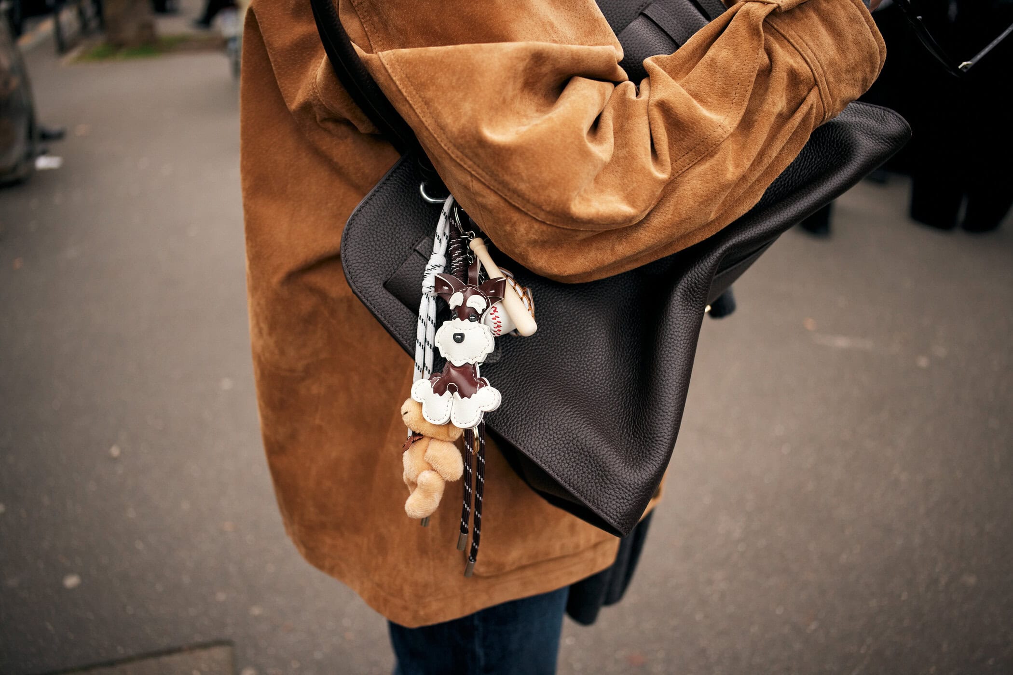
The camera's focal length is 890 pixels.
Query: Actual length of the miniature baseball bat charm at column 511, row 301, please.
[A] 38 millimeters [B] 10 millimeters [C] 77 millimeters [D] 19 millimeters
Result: [C]
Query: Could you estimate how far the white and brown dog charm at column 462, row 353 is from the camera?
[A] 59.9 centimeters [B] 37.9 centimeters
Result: [A]
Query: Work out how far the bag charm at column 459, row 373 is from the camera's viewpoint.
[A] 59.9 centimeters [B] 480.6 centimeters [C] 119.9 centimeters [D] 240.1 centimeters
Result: [A]
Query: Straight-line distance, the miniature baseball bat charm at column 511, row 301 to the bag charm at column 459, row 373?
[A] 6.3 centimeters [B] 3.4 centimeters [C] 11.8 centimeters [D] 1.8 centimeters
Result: [A]
